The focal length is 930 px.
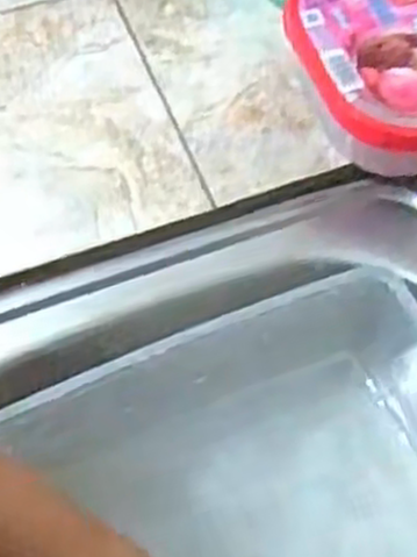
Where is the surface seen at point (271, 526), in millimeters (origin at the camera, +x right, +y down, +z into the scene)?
(40, 157, 600)

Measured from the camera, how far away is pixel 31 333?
0.534 m

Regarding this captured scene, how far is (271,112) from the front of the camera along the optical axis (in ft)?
1.912

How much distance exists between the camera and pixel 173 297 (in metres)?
0.553

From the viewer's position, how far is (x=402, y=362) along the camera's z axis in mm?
567

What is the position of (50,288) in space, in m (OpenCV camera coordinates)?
(-0.091, 0.006, 0.535)

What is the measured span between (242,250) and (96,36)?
17.6cm

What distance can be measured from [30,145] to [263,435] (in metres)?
0.234

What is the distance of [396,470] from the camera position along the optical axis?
585 millimetres

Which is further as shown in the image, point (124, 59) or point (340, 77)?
point (124, 59)

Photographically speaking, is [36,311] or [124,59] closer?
[36,311]

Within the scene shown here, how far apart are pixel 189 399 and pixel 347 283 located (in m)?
0.121

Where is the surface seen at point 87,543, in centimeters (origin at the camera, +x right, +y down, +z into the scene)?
(-4.8, 10.6, 38.0)

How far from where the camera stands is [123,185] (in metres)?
0.551

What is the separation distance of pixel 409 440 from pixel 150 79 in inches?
10.99

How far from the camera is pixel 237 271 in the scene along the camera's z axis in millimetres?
561

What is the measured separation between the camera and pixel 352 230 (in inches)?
22.78

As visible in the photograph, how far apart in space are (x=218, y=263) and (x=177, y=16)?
0.591 feet

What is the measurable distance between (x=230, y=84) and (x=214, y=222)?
0.102 meters

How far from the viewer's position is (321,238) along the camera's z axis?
0.573 m
